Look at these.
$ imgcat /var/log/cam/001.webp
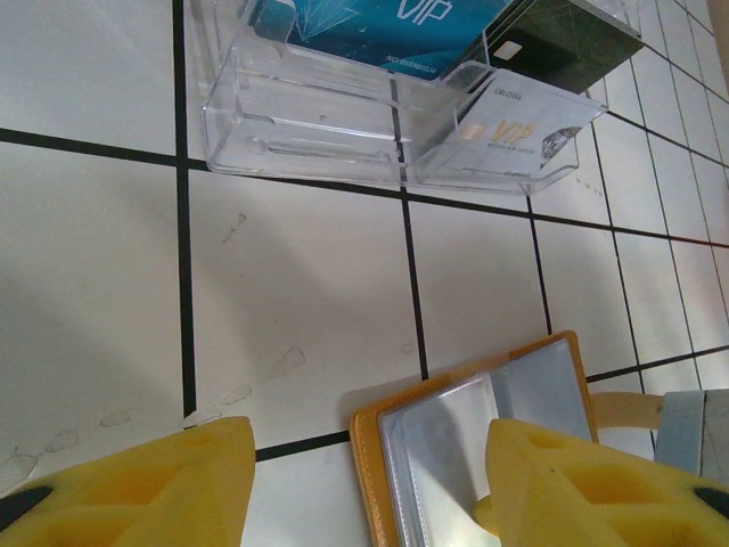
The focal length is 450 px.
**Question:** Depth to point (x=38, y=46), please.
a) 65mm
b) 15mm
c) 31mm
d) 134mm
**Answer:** d

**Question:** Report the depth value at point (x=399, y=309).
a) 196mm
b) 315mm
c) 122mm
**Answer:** a

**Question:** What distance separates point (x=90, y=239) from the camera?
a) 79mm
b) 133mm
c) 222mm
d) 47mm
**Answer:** b

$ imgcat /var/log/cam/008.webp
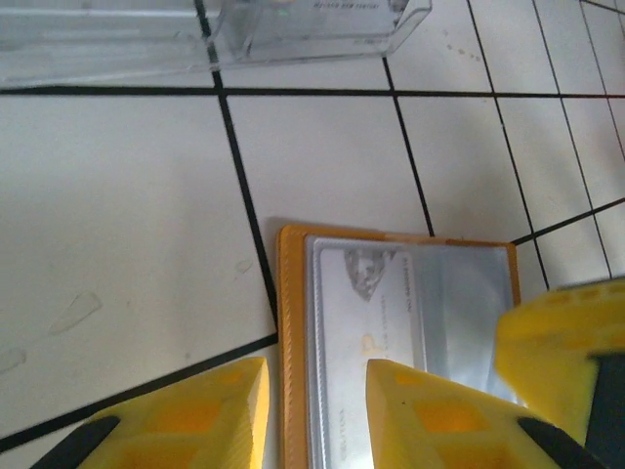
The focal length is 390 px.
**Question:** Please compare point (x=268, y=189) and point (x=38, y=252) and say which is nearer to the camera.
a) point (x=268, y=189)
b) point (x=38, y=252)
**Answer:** b

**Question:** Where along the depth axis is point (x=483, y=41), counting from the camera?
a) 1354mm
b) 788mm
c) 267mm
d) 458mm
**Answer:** c

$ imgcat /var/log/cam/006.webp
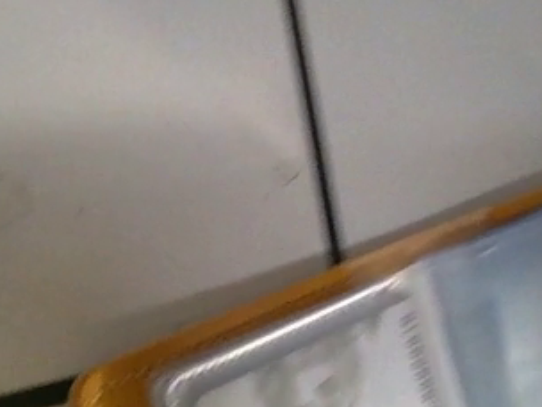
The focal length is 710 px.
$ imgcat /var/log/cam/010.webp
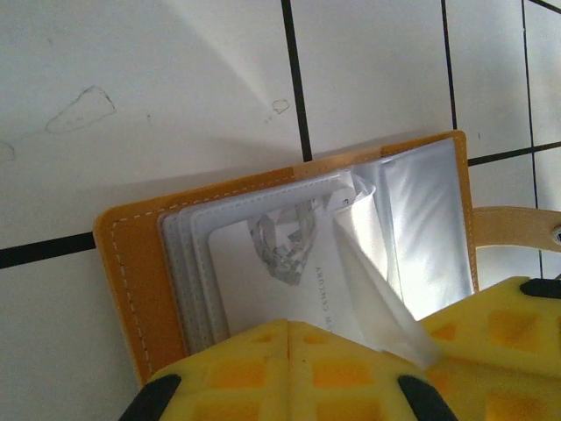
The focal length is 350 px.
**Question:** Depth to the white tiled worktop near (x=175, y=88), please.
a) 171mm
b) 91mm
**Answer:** b

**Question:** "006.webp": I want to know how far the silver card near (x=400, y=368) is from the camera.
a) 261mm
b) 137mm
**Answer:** b

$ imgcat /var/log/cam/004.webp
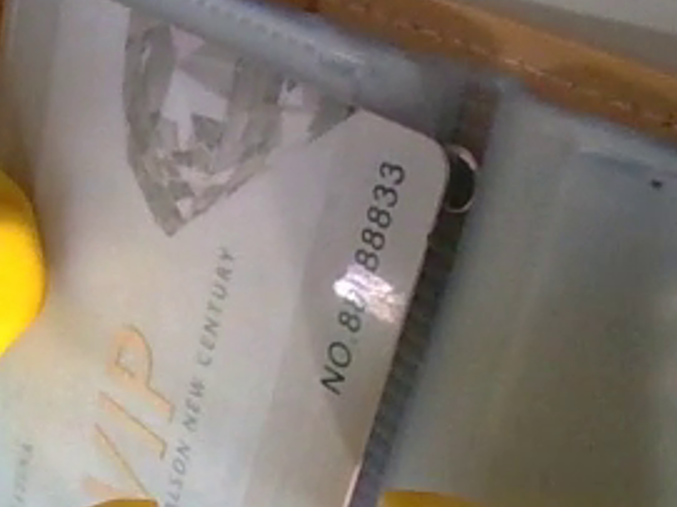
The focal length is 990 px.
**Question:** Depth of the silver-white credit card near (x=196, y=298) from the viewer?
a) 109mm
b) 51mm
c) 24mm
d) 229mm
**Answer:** a

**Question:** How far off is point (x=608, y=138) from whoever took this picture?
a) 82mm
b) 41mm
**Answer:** a

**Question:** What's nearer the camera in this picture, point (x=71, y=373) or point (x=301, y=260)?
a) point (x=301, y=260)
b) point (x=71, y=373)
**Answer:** a

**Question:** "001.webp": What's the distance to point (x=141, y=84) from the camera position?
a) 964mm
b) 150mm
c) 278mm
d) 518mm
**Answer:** b

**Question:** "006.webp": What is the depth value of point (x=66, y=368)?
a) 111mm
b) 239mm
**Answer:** a

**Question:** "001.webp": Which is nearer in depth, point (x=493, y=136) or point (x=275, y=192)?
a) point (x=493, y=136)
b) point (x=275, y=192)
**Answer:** b

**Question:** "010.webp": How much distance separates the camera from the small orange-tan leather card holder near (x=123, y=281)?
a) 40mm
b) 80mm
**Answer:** b

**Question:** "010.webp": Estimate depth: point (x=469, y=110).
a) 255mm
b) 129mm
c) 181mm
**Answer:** c

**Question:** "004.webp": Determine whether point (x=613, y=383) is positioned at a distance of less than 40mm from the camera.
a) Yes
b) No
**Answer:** b

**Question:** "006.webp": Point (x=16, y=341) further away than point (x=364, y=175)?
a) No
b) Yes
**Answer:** a

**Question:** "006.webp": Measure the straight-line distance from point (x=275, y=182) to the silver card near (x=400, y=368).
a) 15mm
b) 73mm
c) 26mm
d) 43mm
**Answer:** d

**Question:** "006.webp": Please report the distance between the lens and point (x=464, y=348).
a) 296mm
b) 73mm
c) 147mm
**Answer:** c

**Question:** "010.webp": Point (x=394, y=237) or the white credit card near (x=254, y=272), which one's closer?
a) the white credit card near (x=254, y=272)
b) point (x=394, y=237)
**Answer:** a

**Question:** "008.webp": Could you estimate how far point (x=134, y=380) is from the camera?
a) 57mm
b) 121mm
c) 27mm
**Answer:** b

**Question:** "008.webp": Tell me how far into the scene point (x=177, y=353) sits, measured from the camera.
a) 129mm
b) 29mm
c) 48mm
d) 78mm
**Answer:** a

